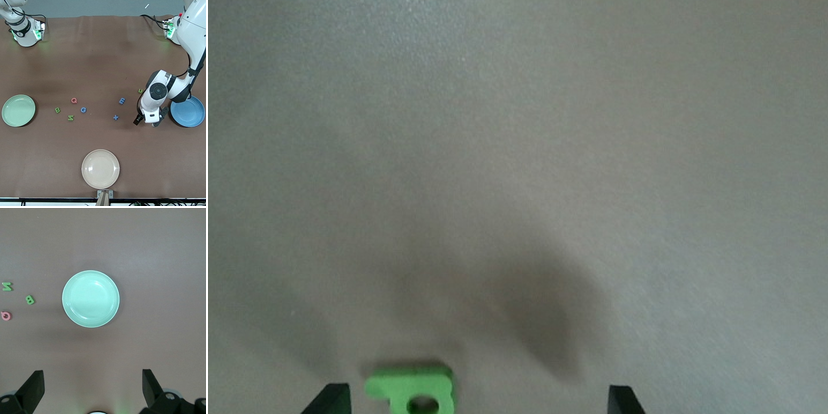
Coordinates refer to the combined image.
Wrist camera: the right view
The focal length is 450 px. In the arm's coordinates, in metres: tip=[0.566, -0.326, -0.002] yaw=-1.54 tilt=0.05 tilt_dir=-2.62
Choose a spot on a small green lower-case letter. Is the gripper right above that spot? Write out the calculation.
Small green lower-case letter: at (413, 397)
Where the gripper would land: (479, 404)
Gap right in the image ≈ -0.024 m
Gap up in the image ≈ 0.006 m
Image right, in the arm's axes = (cos(yaw), sin(yaw)) = (cos(-1.54), sin(-1.54)) = (0.031, -1.000)
Image up, in the arm's axes = (-sin(yaw), cos(yaw)) = (1.000, 0.031)
Move = gap right × image right + gap up × image up = -0.024 × (0.031, -1.000) + 0.006 × (1.000, 0.031) = (0.005, 0.024) m
New position = tip + move = (0.566, -0.326) + (0.005, 0.024) = (0.571, -0.302) m
Length of the move = √(0.005² + 0.024²) = 0.025 m
Lined up (within 0.02 m)? 0.025 ≥ 0.02, so no
